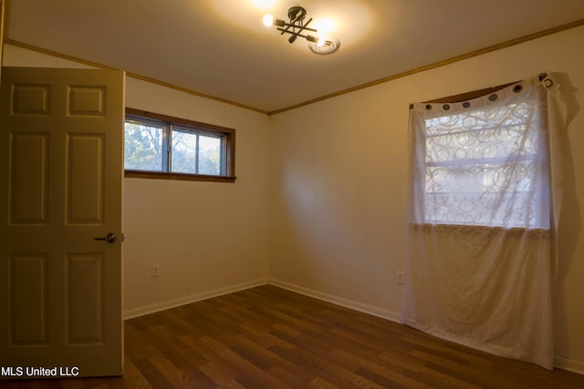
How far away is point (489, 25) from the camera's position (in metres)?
2.12

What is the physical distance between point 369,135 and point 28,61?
3.06 m

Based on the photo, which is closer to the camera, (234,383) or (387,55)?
(234,383)

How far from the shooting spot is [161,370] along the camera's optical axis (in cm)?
203

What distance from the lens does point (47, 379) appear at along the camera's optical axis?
191cm

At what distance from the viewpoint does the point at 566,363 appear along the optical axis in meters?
2.05

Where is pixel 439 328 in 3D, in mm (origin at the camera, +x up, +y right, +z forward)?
(-1148, 1262, 2561)

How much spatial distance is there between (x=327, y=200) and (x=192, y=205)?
5.09 feet

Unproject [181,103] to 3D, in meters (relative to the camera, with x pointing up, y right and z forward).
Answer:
(1.01, -1.23, 3.31)

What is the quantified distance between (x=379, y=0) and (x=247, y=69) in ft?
4.50

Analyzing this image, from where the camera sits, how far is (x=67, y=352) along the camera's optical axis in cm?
195

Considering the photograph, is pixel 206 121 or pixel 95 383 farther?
pixel 206 121

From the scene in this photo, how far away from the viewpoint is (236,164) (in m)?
3.84

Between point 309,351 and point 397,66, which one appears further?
point 397,66

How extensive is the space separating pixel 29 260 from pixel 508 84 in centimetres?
359

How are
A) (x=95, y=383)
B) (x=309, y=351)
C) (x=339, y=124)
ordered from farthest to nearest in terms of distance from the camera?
(x=339, y=124)
(x=309, y=351)
(x=95, y=383)

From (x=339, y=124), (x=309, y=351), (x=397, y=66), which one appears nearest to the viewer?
(x=309, y=351)

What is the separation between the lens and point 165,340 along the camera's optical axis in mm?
2451

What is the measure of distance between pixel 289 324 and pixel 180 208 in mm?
1689

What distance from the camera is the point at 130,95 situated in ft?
9.59

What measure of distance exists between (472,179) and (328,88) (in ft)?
5.72

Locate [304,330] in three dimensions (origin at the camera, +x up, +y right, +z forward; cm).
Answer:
(-121, 11, 267)

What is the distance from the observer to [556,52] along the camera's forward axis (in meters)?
2.15
